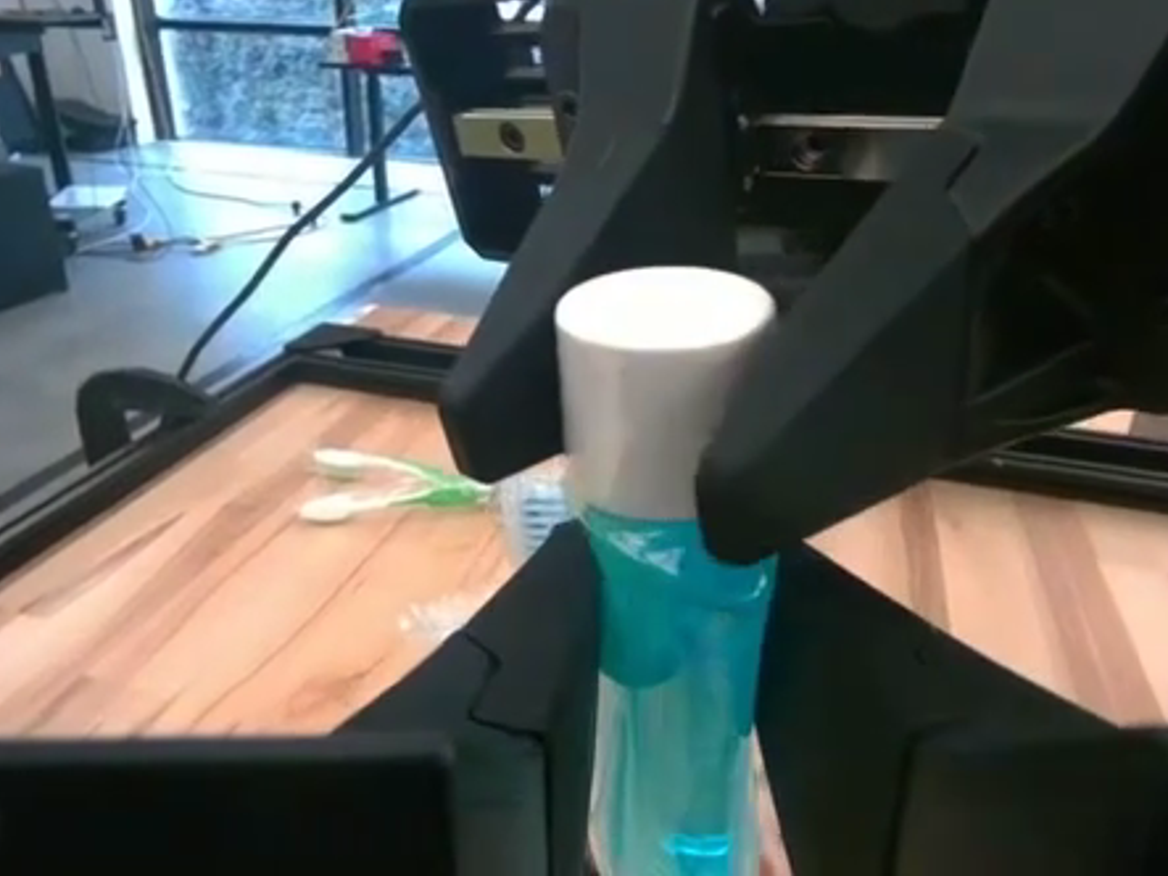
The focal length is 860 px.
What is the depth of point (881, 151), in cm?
13.7
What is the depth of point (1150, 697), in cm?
40.1
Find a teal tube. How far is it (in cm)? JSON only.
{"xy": [676, 827], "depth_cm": 9.4}
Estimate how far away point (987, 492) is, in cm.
57.0
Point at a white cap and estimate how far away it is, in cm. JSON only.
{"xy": [663, 323], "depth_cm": 8.4}
